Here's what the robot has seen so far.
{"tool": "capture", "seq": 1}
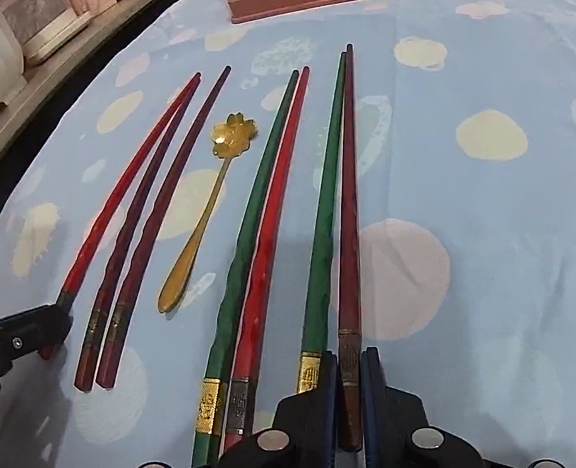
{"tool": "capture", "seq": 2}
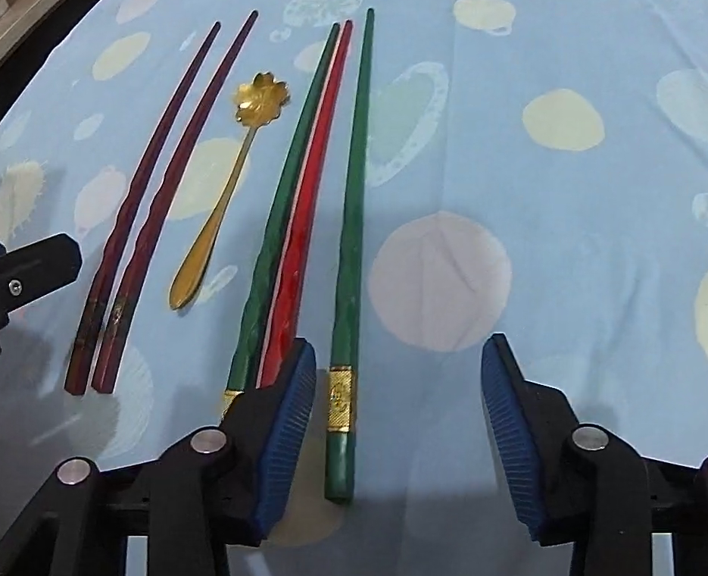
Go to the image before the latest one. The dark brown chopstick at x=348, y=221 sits 155mm from the camera.
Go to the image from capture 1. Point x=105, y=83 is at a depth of 393mm.
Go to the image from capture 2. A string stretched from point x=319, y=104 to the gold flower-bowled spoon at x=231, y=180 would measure 52mm.
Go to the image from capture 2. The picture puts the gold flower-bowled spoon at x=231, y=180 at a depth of 190mm.
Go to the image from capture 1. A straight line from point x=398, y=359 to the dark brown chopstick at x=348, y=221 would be 60mm long.
